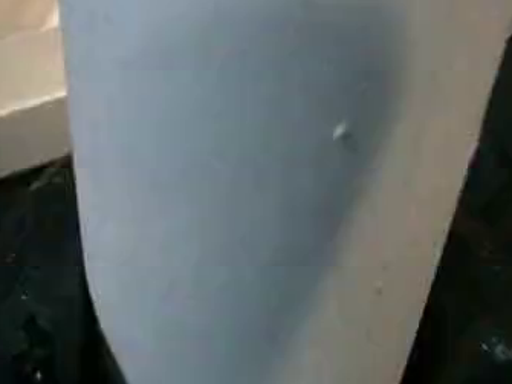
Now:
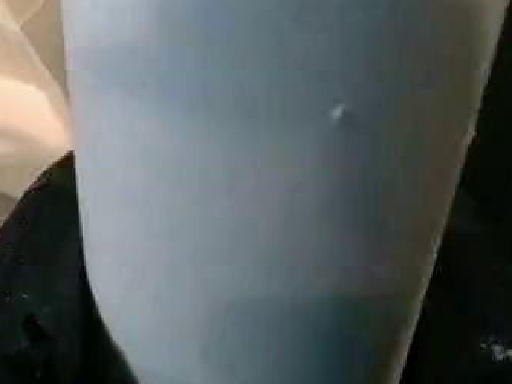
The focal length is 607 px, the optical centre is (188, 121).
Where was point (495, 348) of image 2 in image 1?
on the gripper
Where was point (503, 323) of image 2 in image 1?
on the gripper
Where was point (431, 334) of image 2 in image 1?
on the gripper
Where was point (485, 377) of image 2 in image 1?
on the gripper
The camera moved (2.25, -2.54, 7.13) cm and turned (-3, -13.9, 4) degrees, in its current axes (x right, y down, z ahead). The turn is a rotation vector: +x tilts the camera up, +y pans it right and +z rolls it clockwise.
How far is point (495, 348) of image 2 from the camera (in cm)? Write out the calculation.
In image 1: it moves with the camera, so can't triangulate
Depth by eye ~ 6.1 cm
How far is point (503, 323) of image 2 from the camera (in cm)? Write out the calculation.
In image 1: it moves with the camera, so can't triangulate
Depth by eye ~ 6.2 cm
